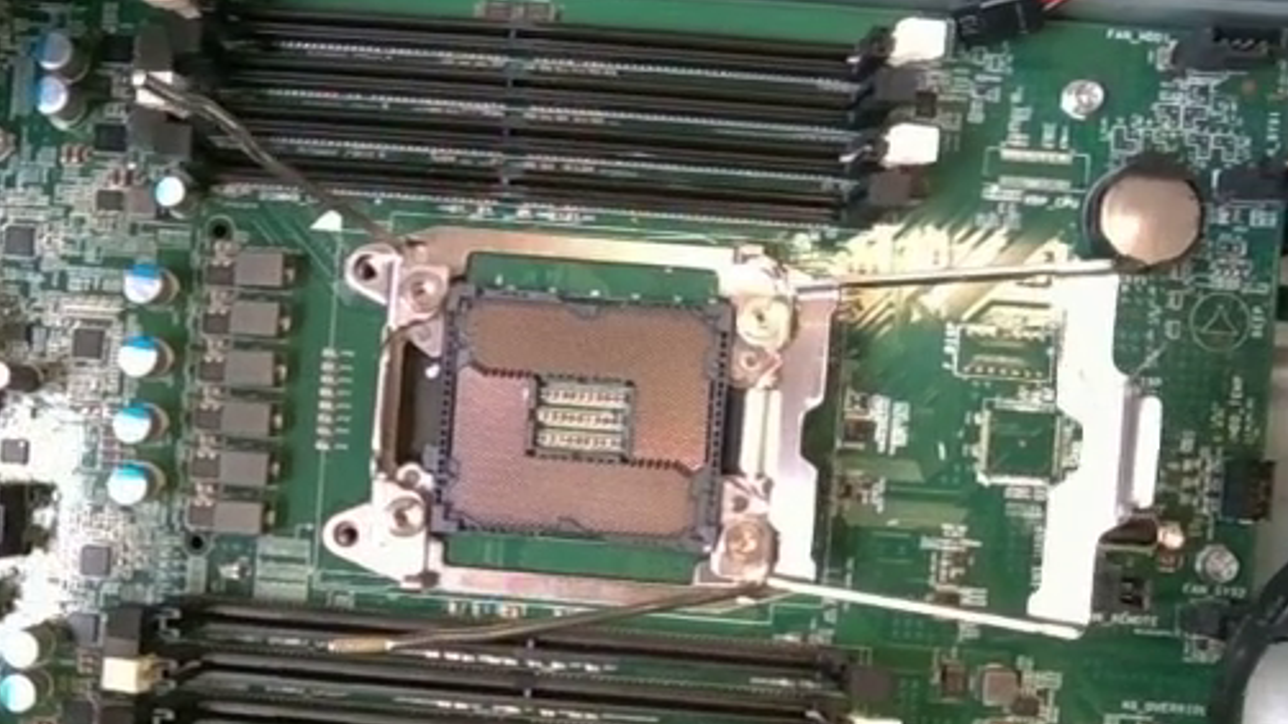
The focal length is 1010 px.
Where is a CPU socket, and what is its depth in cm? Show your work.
Location: (560, 417)
Edge pixels: (375, 403), (802, 437)
Apparent size = √((802 - 375)² + (437 - 403)²) = 428 px
Real size ≈ 8.7 cm
Depth = focal length × real size / apparent size = 1010 × 8.7 / 428 = 20.5 cm
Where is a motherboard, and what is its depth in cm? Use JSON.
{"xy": [799, 345], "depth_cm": 20.3}
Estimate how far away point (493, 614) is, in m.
0.21
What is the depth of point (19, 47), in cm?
21.7
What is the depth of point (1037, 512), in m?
0.21
